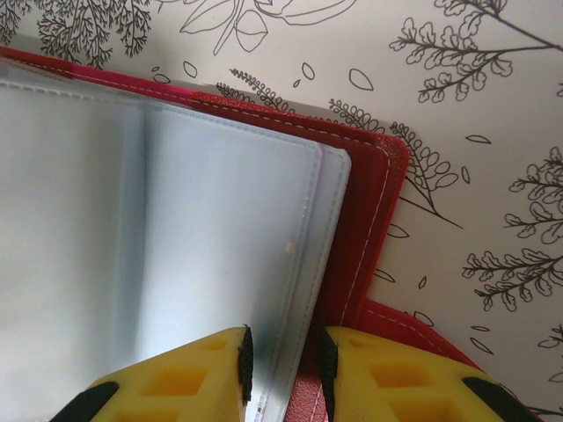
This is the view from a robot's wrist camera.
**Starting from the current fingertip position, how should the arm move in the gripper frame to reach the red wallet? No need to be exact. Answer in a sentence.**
Relative to the jaws and in their own frame, the red wallet is 2 cm right, 5 cm up and 1 cm forward.

